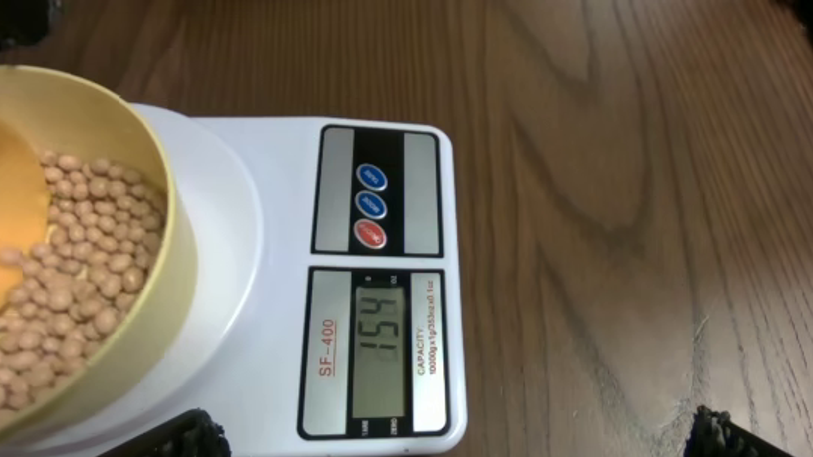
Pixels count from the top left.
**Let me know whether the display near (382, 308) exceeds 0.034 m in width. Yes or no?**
no

